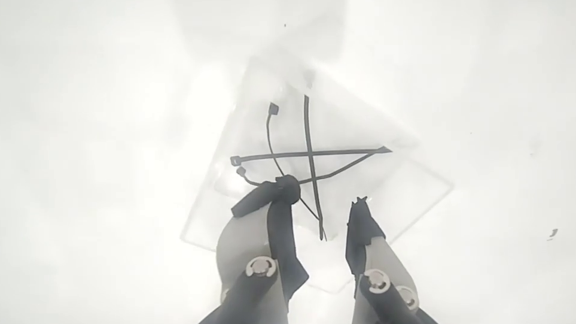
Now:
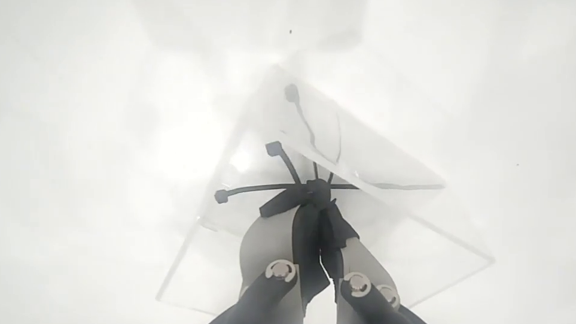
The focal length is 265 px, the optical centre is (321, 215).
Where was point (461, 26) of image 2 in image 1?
[411, 19]
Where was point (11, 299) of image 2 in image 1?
[35, 277]
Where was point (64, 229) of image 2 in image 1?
[92, 202]
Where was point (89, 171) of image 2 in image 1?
[120, 146]
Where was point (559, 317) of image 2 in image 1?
[535, 288]
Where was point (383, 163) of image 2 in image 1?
[362, 133]
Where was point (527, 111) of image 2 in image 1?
[472, 86]
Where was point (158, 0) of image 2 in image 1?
[187, 3]
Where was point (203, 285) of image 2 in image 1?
[210, 259]
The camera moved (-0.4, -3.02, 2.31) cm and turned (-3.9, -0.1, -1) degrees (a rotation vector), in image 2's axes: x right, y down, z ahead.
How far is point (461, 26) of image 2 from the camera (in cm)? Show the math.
In image 1: (411, 19)
Lens distortion: small
Corrected for the turn = (411, 19) rotated by (3.9, 0.1, 1) degrees = (420, -9)
Disparity in x = 420 − 461 = -41 px
Pixels from centre = 420 − 321 = 99 px
Depth = (focal length × move right − pixels from centre × move ahead) / disparity = (265 × (-0.4) − 99 × 2.31) / (-41) = (-106 − 228.69) / (-41) = -334.69 / (-41) = 8.2 cm
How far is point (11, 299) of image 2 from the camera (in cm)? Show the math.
In image 1: (35, 277)
Lens distortion: small
Corrected for the turn = (35, 277) rotated by (3.9, 0.1, 1) degrees = (39, 253)
Disparity in y = 253 − 299 = -46 px
Pixels from centre = 253 − 215 = 38 px
Depth = (focal length × move down − pixels from centre × move ahead) / disparity = (265 × (-3.02) − 38 × 2.31) / (-46) = (-800.3 − 87.78) / (-46) = -888.08 / (-46) = 19.3 cm
